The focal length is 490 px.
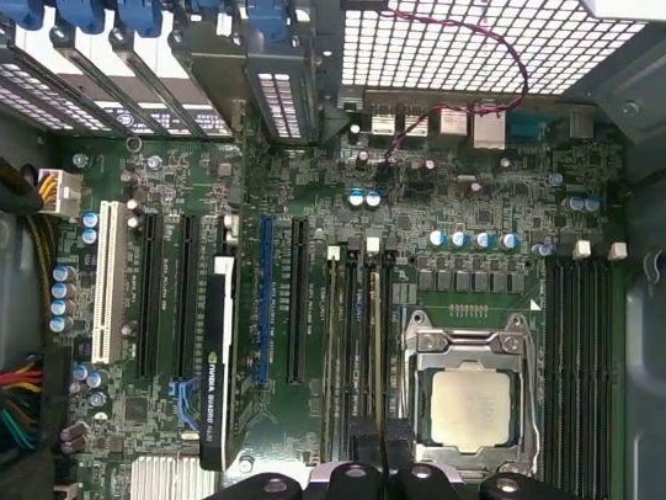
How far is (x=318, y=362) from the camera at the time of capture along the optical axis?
270mm

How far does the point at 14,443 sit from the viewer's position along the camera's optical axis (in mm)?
236

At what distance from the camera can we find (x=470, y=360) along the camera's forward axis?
26.4 cm

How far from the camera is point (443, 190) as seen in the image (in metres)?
0.277

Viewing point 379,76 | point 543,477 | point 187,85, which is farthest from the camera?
point 543,477

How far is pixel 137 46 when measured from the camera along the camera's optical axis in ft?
0.562

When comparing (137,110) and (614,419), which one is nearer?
(137,110)

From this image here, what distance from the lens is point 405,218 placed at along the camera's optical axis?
10.78 inches

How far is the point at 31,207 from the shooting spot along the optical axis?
0.758ft

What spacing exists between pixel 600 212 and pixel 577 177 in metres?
0.024

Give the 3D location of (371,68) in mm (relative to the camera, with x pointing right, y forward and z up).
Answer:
(17, 221, 82)

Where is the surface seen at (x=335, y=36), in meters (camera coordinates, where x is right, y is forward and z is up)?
(0.001, 0.194, 0.085)

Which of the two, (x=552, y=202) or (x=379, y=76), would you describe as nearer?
(x=379, y=76)

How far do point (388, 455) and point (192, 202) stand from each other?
0.637 ft

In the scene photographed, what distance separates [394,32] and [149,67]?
0.094 meters

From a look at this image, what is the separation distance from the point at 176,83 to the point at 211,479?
7.77 inches

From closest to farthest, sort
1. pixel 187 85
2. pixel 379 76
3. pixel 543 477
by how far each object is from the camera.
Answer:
pixel 187 85
pixel 379 76
pixel 543 477

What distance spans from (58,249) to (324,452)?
18.5 centimetres

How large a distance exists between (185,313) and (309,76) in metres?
0.148

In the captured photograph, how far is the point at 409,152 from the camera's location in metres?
0.277

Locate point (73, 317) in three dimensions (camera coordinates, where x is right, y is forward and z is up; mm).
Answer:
(-142, 270, -37)

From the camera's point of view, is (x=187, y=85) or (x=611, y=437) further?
(x=611, y=437)

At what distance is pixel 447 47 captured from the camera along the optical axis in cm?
19.7
